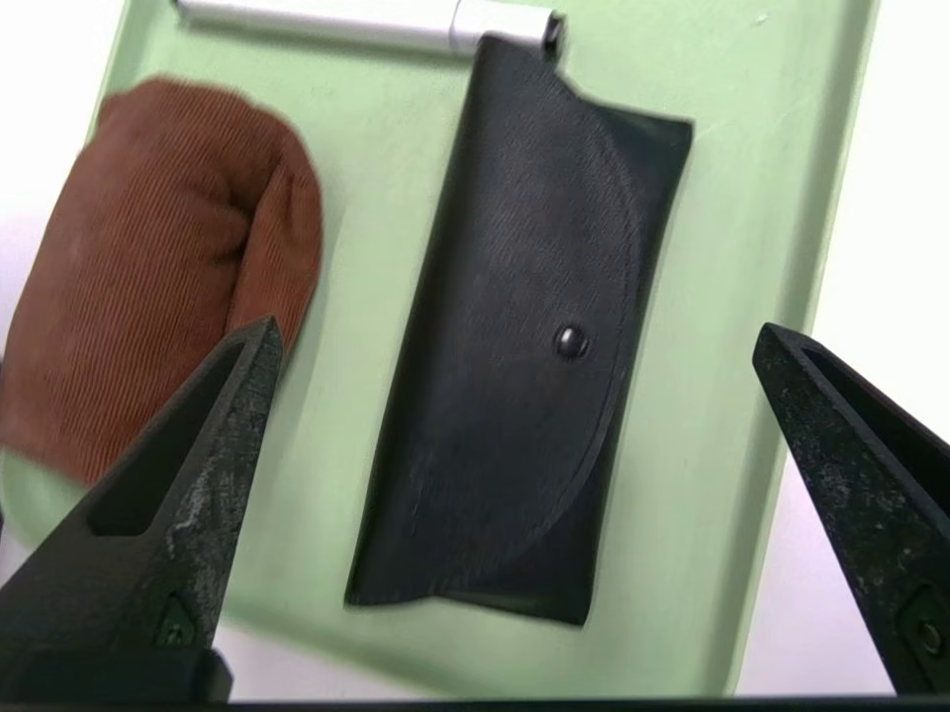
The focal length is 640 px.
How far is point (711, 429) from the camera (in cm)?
19.7
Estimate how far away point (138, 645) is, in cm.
6.5
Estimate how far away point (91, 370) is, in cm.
17.8
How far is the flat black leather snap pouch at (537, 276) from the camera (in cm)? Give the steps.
Actual size ~ 14.8 cm
Edge pixels: (466, 602), (577, 95)
Size in pixels = sqrt((577 - 466)**2 + (602 - 95)**2) = 519 px
Distance from the camera = focal length * actual size / size in pixels = 640 * 14.8 / 519 = 18.3 cm
